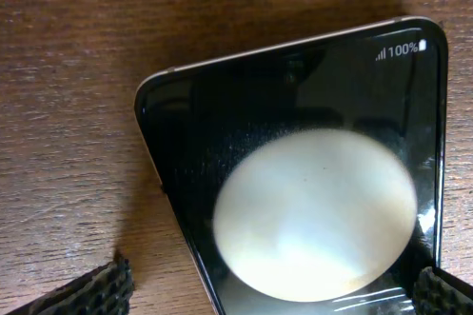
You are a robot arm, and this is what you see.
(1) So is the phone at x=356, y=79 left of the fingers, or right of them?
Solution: right
